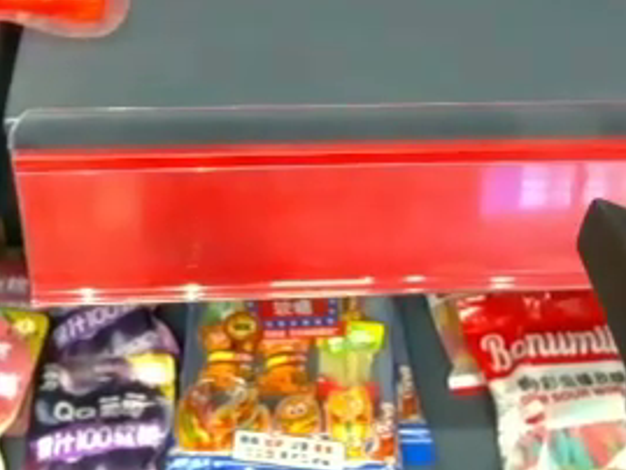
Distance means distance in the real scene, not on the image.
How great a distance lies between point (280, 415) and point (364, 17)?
33.6cm

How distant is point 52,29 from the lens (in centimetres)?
18.3

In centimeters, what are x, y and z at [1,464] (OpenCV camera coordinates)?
(-20.4, 15.0, 48.0)

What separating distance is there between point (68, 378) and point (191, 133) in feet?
1.304

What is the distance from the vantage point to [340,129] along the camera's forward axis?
17.6cm

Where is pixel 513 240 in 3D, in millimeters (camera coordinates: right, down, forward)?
(47, 1, 189)

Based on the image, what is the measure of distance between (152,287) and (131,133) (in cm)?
3.8

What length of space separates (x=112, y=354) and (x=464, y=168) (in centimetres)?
40.2

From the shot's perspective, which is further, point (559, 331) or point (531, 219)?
point (559, 331)

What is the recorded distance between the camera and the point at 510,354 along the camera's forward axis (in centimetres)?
53.8

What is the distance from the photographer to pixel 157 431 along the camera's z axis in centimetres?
49.1

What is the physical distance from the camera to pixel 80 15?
18.3cm

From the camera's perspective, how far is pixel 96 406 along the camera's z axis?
0.504m

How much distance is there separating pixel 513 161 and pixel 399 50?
1.57 inches

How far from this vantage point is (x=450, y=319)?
56.4 centimetres

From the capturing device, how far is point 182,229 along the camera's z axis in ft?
0.573

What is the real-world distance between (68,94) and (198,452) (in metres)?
0.345

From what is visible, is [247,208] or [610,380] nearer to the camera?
[247,208]

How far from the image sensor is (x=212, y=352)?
508 mm

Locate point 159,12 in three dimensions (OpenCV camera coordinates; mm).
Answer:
(-40, -57, 195)

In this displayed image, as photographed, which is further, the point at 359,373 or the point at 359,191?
the point at 359,373
